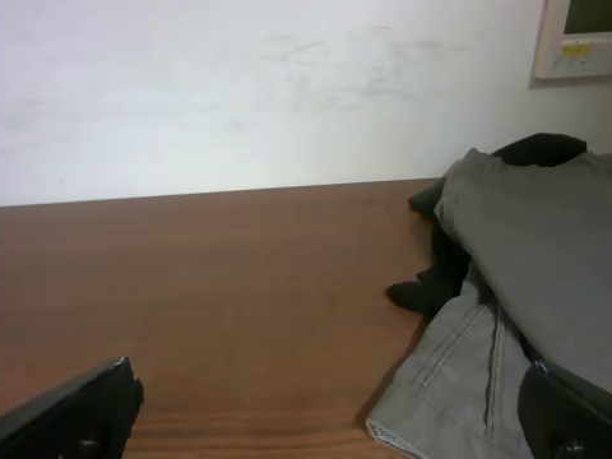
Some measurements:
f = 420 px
**Question:** How far from the camera would you say the beige wall-mounted control panel at (593, 36) is (centimeters)? Format: JSON
**Answer:** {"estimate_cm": 51.2}

**Question:** is the camera less than 20 cm away from point (318, 392)
Format: JSON
**Answer:** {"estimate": false}

**Question:** how much further is point (287, 133) than point (522, 176) from the cam
In centimeters, please. Format: JSON
**Answer:** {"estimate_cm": 10.6}

**Question:** Which one is more distant from the lens: point (163, 143) or point (46, 268)? Format: JSON
**Answer:** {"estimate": "point (163, 143)"}

**Question:** nearer the camera? point (221, 227) or point (185, 337)
Format: JSON
**Answer:** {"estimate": "point (185, 337)"}

**Question:** Tell me how far it is between the beige wall-mounted control panel at (593, 36) and point (163, 143). In centimeters, please. Format: JSON
**Answer:** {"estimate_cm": 59.4}

**Question:** I need the actual distance from point (185, 337) to point (221, 227), not the on-screen one. In centimeters, please. Format: JSON
**Answer:** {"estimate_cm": 19.7}

**Question:** Calculate the distance from point (318, 392) to point (287, 133). In centimeters, please. Format: JSON
**Answer:** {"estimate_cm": 38.8}

